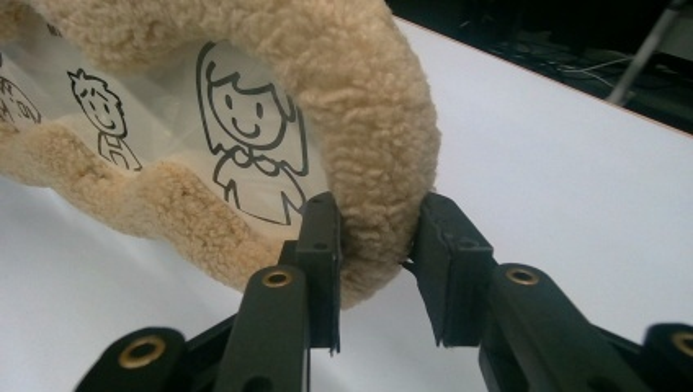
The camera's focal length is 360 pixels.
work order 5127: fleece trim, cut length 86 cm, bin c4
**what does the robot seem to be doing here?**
gripping a fuzzy-edged item

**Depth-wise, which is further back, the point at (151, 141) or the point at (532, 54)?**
the point at (532, 54)

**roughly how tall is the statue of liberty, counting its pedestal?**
about 93 metres

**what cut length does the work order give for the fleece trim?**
the cut length is 86 cm.

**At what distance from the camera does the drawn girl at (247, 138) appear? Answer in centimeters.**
~13.0 cm

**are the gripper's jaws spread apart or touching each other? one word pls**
apart

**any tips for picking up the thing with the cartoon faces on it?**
pinch its thick fluffy edge

